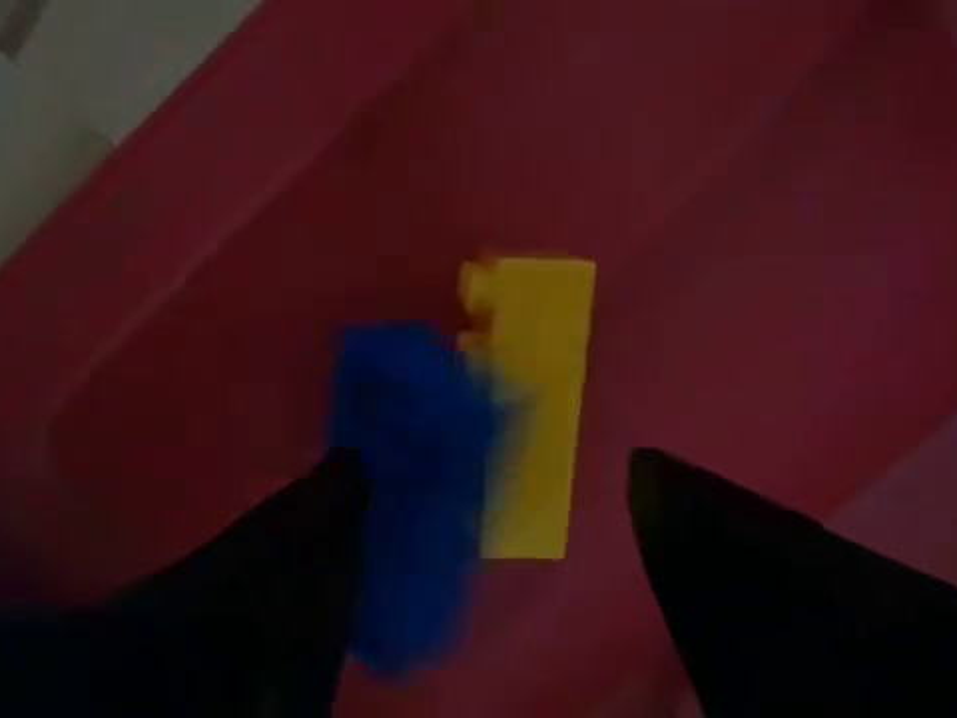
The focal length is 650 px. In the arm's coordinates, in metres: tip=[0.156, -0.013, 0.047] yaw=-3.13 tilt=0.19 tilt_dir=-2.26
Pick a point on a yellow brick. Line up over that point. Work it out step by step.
Yellow brick: pixel (531, 399)
Going straight down, the gripper lands at: (504, 477)
Error right in the image ≈ 0.010 m
Error up in the image ≈ 0.008 m
Image right, in the arm's axes = (cos(yaw), sin(yaw)) = (cos(-3.13), sin(-3.13)) = (-1.000, -0.012)
Image up, in the arm's axes = (-sin(yaw), cos(yaw)) = (0.012, -1.000)
Move = error right × image right + error up × image up = 0.010 × (-1.000, -0.012) + 0.008 × (0.012, -1.000) = (-0.010, -0.008) m
Goal = tip + move = (0.156, -0.013) + (-0.010, -0.008) = (0.146, -0.021) m
Distance to move = √((-0.010)² + (-0.008)²) = 0.013 m
Lined up before the move (within 0.02 m)? 0.013 < 0.02, so yes
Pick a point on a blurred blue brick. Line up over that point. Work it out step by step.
Blurred blue brick: pixel (411, 499)
Going straight down, the gripper lands at: (504, 477)
Error right in the image ≈ -0.016 m
Error up in the image ≈ -0.002 m
Image right, in the arm's axes = (cos(yaw), sin(yaw)) = (cos(-3.13), sin(-3.13)) = (-1.000, -0.012)
Image up, in the arm's axes = (-sin(yaw), cos(yaw)) = (0.012, -1.000)
Move = error right × image right + error up × image up = -0.016 × (-1.000, -0.012) + (-0.002) × (0.012, -1.000) = (0.016, 0.002) m
Goal = tip + move = (0.156, -0.013) + (0.016, 0.002) = (0.172, -0.011) m
Distance to move = √(0.016² + 0.002²) = 0.016 m
Lined up before the move (within 0.02 m)? 0.016 < 0.02, so yes
